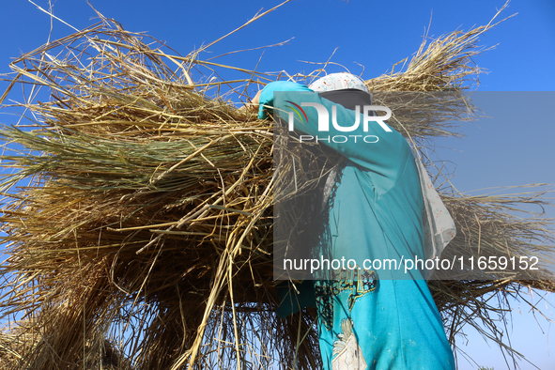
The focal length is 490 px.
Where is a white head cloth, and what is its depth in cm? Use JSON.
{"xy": [431, 196], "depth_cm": 165.6}
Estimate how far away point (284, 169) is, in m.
1.538
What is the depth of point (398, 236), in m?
1.516
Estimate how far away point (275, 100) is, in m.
1.559
